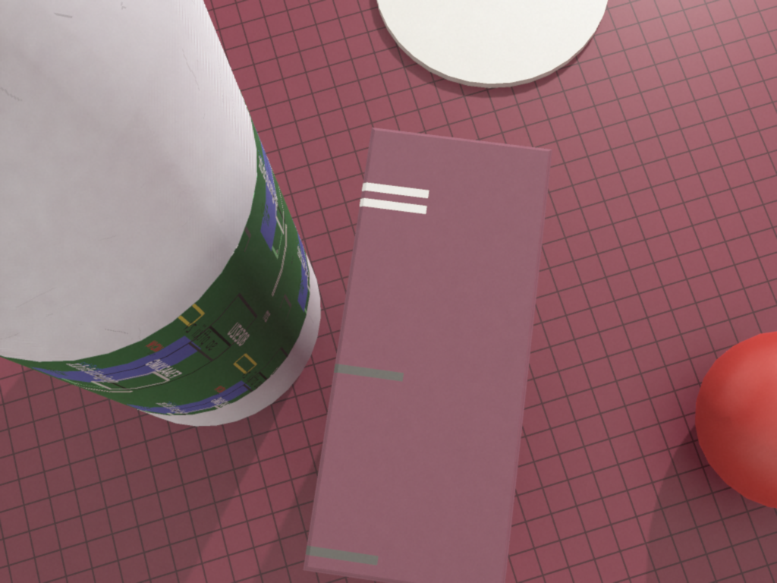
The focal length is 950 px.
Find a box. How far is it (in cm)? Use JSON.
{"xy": [432, 363], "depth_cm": 18.4}
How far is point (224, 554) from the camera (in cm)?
34.9
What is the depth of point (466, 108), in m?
0.386
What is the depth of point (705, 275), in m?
0.368
